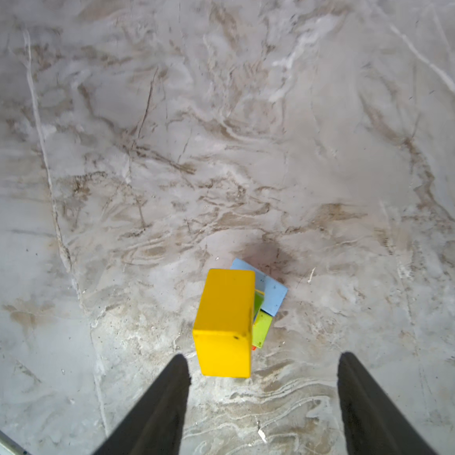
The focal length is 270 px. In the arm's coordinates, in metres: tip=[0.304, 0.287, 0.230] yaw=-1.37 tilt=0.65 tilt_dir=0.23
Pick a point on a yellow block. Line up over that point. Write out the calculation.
Yellow block: at (226, 322)
Spot straight below the gripper: (265, 305)
Offset right in the image ≈ -0.019 m
Offset up in the image ≈ 0.007 m (measured in the arm's xy plane; from this camera angle, the point appears below the landing spot)
Image right, in the arm's axes = (cos(yaw), sin(yaw)) = (cos(-1.37), sin(-1.37)) = (0.199, -0.980)
Image up, in the arm's axes = (-sin(yaw), cos(yaw)) = (0.980, 0.199)
Move = offset right · image right + offset up · image up = -0.019 · (0.199, -0.980) + 0.007 · (0.980, 0.199) = (0.003, 0.020) m
New position = tip + move = (0.304, 0.287) + (0.003, 0.020) = (0.307, 0.307) m
Distance to move = √(0.003² + 0.020²) = 0.02022 m
Lined up before the move (within 0.02 m)? 0.02022 ≥ 0.02, so no
